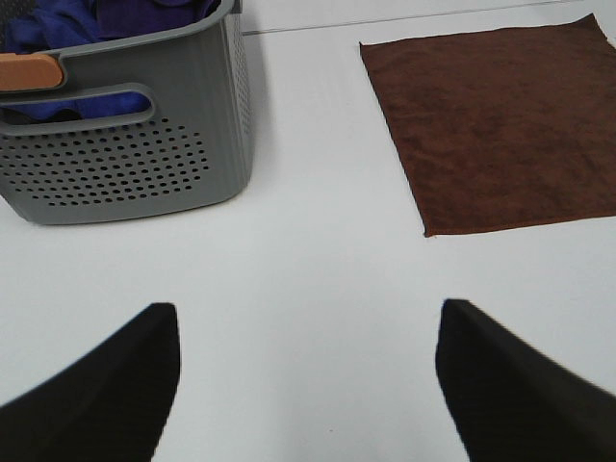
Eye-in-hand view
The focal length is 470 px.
Quick one: depth of the spot at 578,228? approximately 44.9 cm
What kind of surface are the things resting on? A plain white surface
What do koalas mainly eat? Eucalyptus leaves
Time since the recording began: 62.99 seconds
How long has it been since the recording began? 62.99 seconds
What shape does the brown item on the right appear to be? It looks like a flat rectangle.
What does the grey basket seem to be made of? The basket seems to be made of plastic.
distance camera the spot at 334,365 approximately 37.2 cm
